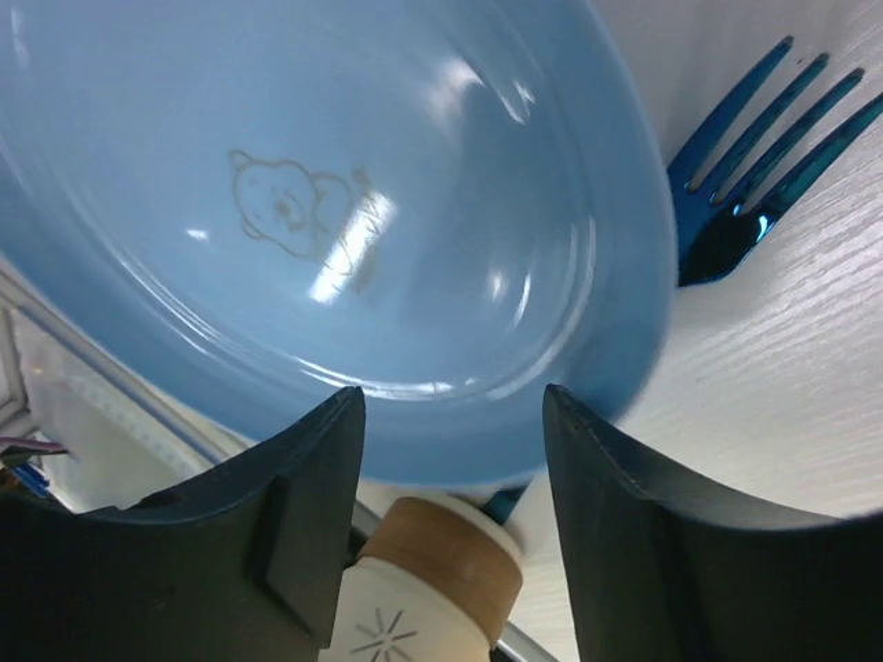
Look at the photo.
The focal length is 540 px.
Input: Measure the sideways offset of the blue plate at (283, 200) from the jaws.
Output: left: 50 mm
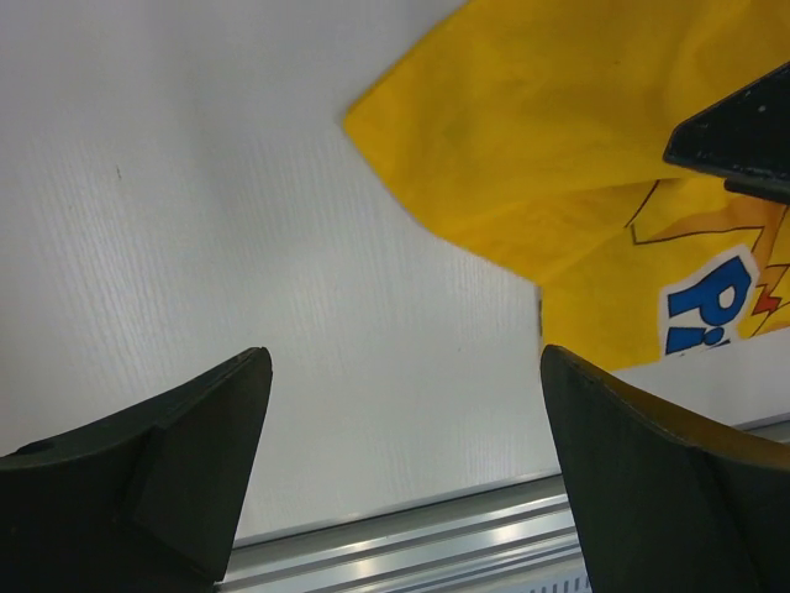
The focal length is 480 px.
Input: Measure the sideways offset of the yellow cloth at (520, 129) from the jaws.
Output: right: 70 mm
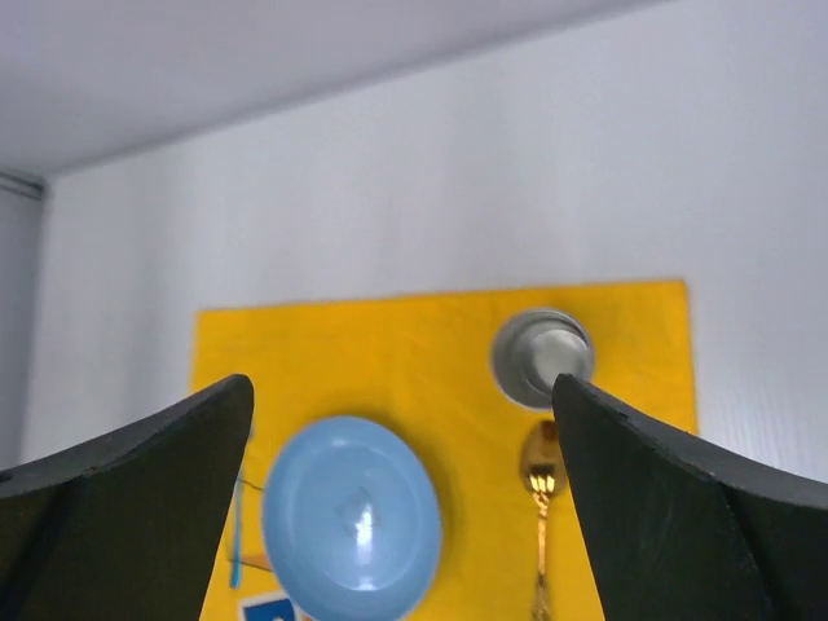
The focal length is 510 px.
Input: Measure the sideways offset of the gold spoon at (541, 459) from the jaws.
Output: right: 115 mm
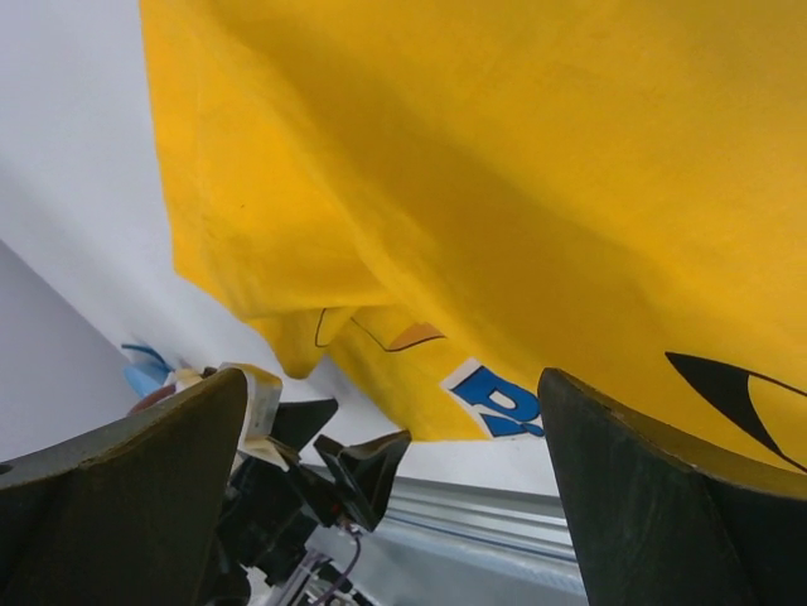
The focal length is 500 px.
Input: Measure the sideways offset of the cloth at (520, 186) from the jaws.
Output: right: 54 mm
